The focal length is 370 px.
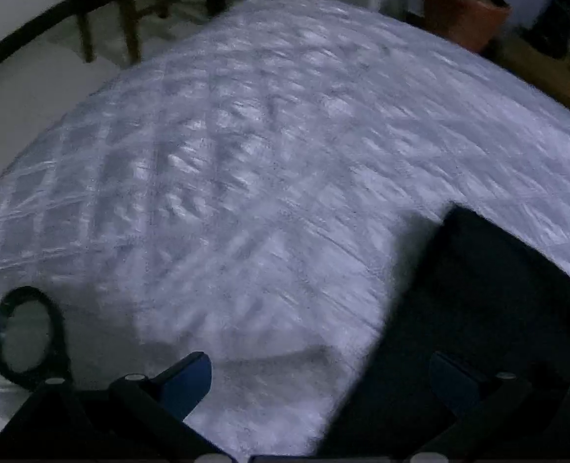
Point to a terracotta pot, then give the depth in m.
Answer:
(465, 10), 0.702 m

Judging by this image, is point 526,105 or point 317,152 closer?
point 317,152

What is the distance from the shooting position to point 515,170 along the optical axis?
0.30m

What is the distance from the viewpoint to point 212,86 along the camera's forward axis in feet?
1.19

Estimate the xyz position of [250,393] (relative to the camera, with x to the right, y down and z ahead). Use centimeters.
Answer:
(-2.2, 9.3, 20.2)

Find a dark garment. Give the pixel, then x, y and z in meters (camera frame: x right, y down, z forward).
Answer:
(510, 320), at (0.153, 0.058, 0.215)

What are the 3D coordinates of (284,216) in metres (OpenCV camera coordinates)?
(-0.001, -0.011, 0.267)

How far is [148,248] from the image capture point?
0.830 ft

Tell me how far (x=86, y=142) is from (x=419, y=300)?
12.87 inches

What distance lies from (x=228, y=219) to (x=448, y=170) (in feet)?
0.62

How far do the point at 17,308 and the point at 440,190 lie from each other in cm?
34.5

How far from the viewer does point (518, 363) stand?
199mm

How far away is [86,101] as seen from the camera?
14.29 inches

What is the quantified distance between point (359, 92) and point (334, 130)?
0.07 metres

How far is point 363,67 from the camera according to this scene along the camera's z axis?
0.39 meters

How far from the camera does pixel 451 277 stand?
23.2cm

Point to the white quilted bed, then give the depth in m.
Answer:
(273, 157), 0.300 m

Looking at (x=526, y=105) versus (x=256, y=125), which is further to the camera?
(x=526, y=105)

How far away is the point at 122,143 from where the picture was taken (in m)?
0.32

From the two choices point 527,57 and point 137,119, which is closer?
point 137,119
